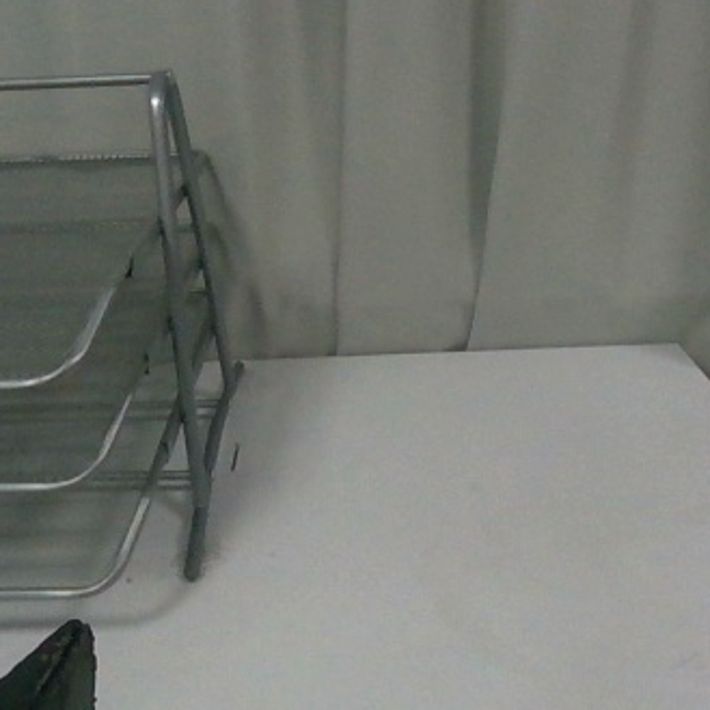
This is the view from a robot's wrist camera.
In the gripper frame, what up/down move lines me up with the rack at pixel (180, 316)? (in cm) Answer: Down by 12.9 cm.
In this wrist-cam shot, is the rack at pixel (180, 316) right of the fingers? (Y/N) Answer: N.
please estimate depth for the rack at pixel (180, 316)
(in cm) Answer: 51.5 cm.
